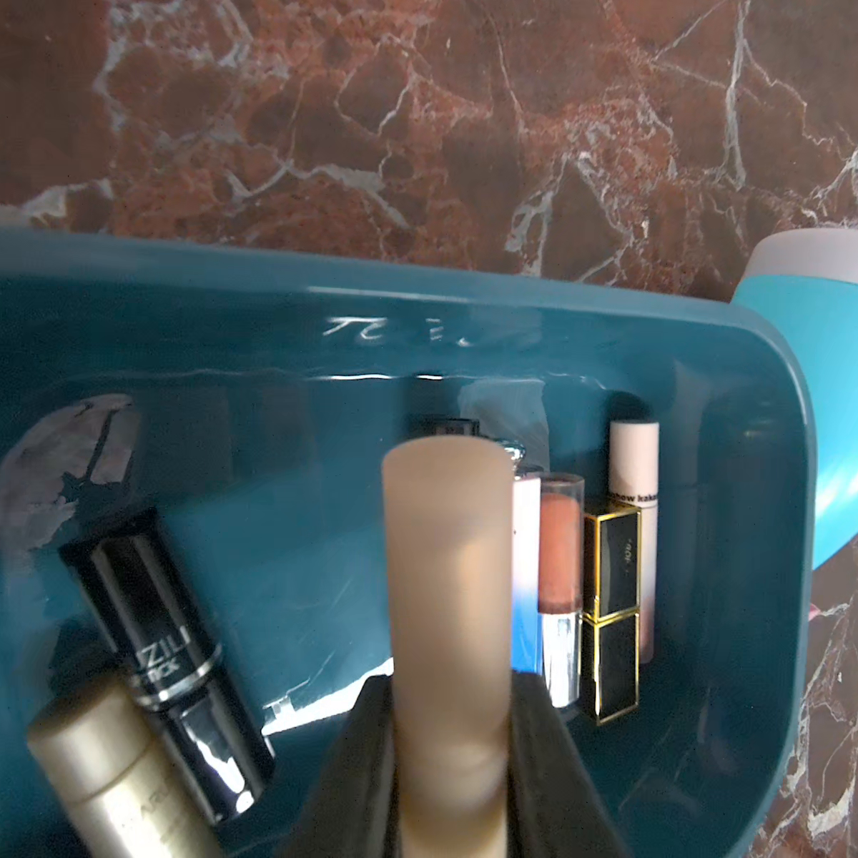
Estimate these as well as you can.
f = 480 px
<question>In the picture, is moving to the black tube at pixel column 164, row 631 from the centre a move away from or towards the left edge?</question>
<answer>towards</answer>
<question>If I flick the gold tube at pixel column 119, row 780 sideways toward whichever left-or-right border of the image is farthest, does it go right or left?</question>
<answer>right</answer>
